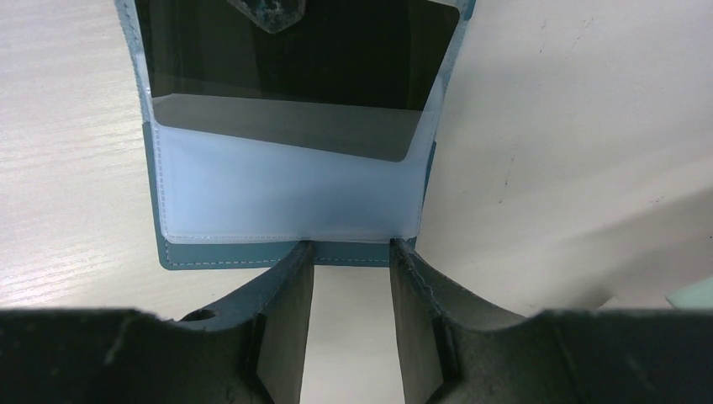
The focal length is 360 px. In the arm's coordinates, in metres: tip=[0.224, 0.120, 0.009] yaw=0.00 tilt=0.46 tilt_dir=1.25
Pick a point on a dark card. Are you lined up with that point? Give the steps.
Dark card: at (294, 76)
Going straight down, the gripper lands at: (350, 244)
Offset right in the image ≈ -0.018 m
Offset up in the image ≈ 0.067 m
Image right, in the arm's axes = (cos(yaw), sin(yaw)) = (cos(0.00), sin(0.00)) = (1.000, 0.000)
Image up, in the arm's axes = (-sin(yaw), cos(yaw)) = (0.000, 1.000)
Move = offset right × image right + offset up × image up = -0.018 × (1.000, 0.000) + 0.067 × (0.000, 1.000) = (-0.018, 0.067) m
Goal = tip + move = (0.224, 0.120) + (-0.018, 0.067) = (0.206, 0.187) m
Length of the move = √((-0.018)² + 0.067²) = 0.069 m
Lined up (within 0.02 m)? 0.069 ≥ 0.02, so no
